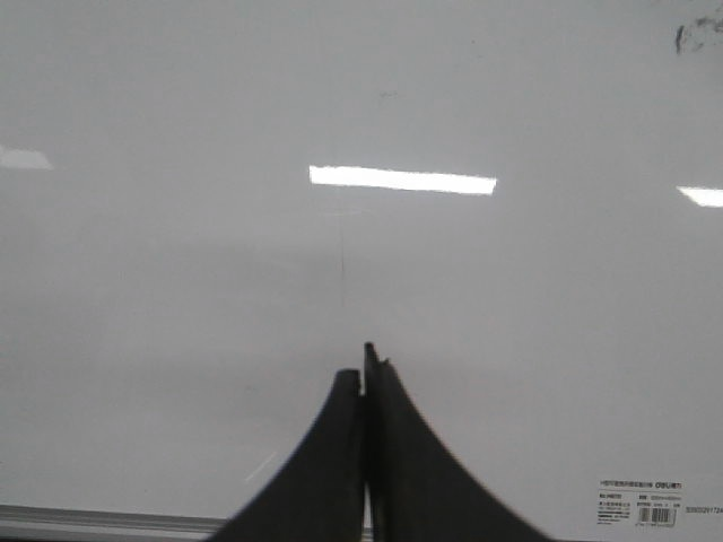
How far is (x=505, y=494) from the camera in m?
0.322

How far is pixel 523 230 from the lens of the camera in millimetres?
306

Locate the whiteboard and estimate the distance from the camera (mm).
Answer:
(171,283), 309 mm

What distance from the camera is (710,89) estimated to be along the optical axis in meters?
0.302

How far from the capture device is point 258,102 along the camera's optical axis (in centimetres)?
30.0

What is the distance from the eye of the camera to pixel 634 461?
32.2 cm

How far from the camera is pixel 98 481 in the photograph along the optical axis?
0.323 meters

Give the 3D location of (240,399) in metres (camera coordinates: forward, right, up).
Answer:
(0.316, -0.067, -0.080)

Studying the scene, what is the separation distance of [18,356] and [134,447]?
3.25 inches

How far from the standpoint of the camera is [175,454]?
0.320 meters

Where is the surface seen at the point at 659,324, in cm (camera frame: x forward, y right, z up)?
(31.2, 16.8, -3.7)

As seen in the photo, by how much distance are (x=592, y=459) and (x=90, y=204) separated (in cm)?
31.5

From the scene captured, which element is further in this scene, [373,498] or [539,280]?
[539,280]

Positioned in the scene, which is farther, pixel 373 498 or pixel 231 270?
pixel 231 270

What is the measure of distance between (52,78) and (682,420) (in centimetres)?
39.6

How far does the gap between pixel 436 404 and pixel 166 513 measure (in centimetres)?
16.8

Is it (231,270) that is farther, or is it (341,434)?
(231,270)

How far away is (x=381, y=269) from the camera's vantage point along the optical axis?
0.308 meters

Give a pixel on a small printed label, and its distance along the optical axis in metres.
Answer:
(655,506), 0.325 metres
